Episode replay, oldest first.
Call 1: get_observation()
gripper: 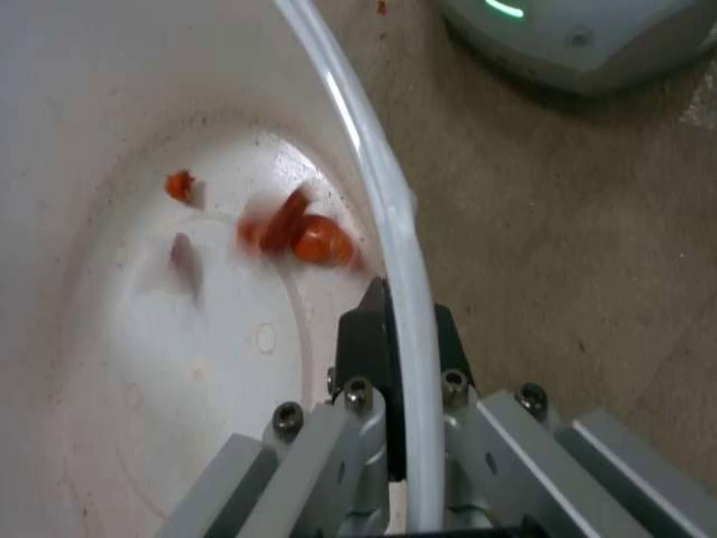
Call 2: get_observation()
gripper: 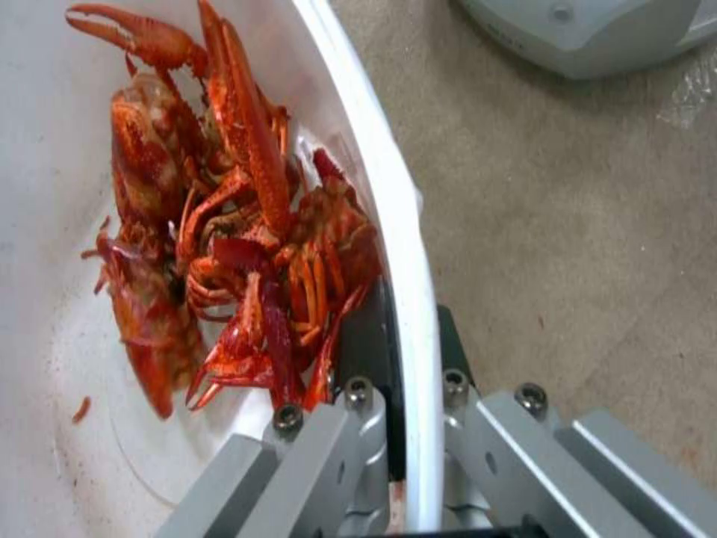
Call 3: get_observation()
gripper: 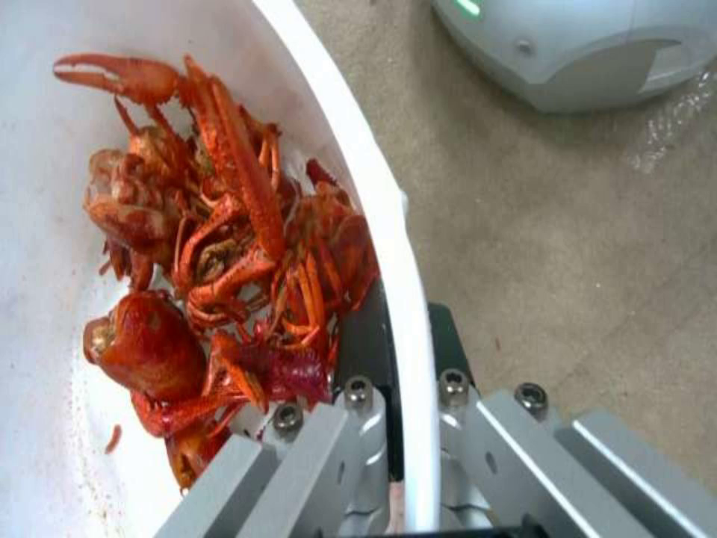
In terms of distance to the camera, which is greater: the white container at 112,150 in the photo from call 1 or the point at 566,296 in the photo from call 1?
The point at 566,296 in the photo from call 1.

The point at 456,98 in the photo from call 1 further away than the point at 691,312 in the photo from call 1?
Yes.

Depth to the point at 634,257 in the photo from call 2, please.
~58.1 cm.

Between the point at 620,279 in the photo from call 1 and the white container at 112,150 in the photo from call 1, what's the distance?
~68.4 cm.

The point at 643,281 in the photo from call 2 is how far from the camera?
~57.6 cm.

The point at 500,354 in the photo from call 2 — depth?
~66.1 cm.

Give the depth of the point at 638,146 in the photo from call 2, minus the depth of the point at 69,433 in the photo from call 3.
37.4 cm.

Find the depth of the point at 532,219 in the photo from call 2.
~64.1 cm.

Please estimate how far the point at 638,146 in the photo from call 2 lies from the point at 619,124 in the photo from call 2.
~3.9 cm.

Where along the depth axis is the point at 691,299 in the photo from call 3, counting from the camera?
~54.3 cm.

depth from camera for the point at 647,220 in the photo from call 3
~56.8 cm.

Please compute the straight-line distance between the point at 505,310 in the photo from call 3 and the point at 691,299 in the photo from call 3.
~26.1 cm.

